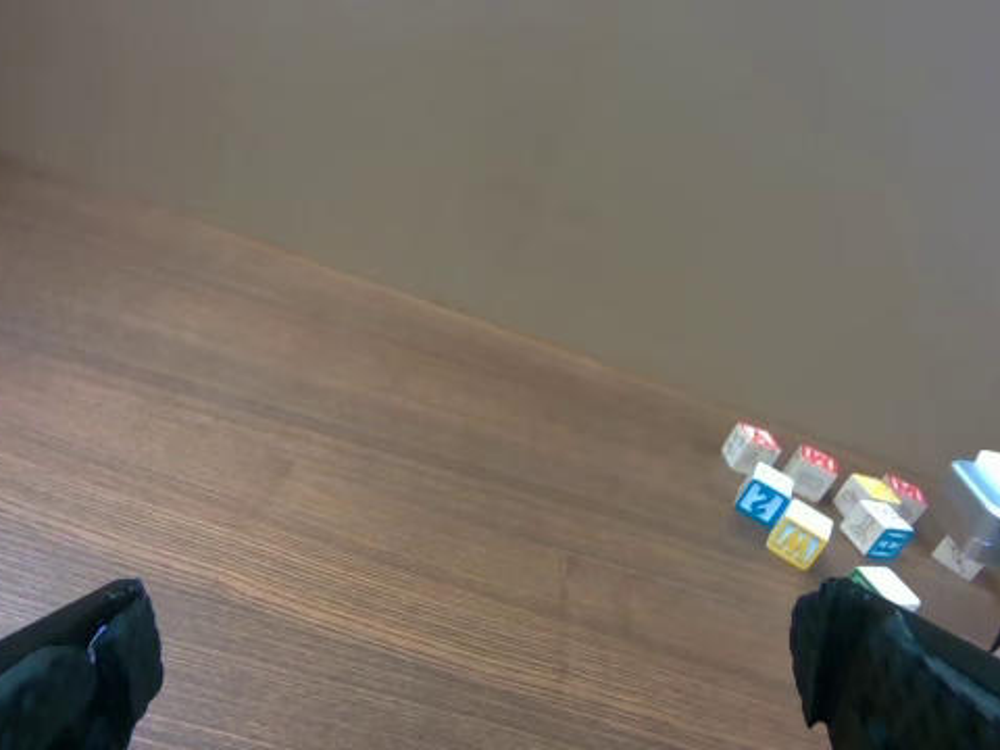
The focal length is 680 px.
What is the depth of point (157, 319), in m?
0.447
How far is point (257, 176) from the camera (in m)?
0.593
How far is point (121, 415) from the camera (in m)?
0.356
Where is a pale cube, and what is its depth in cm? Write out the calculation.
Pixel: (811, 467)
Edge pixels: (787, 462), (832, 485)
Size in pixels = sqrt((832 - 787)^2 + (485 - 462)^2) = 51 px
Real size ≈ 3.8 cm
Depth = focal length * real size / size in pixels = 680 * 3.8 / 51 = 50.7 cm
